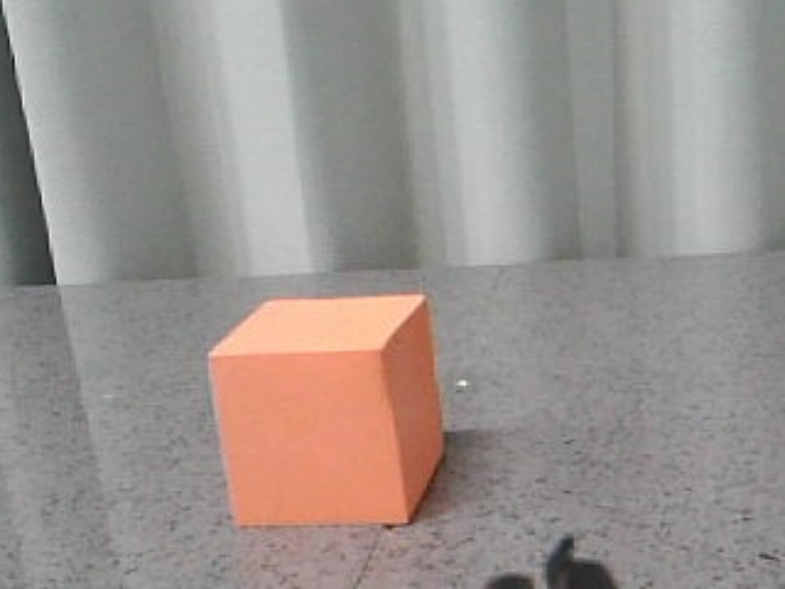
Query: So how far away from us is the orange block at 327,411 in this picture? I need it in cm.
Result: The camera is 39.1 cm from the orange block at 327,411.
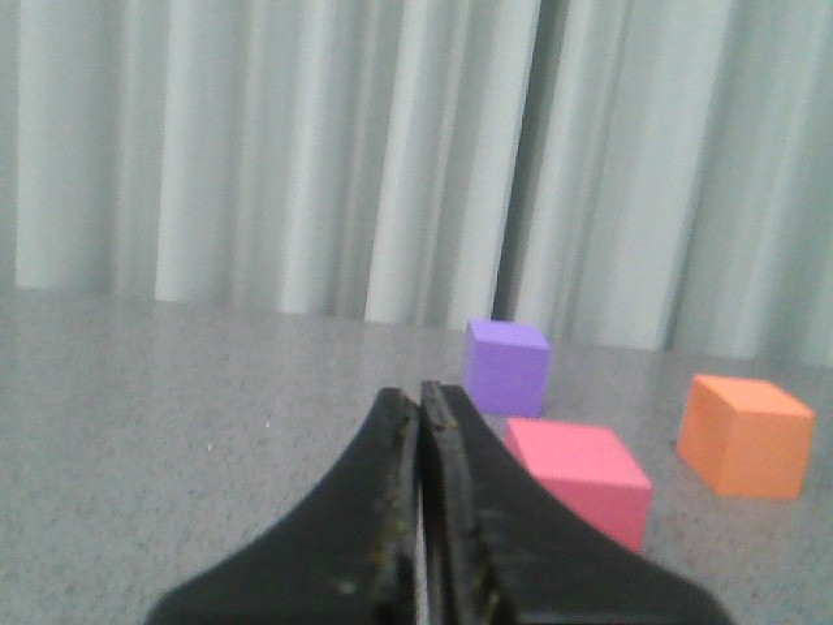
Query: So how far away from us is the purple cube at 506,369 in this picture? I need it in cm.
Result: The camera is 50.8 cm from the purple cube at 506,369.
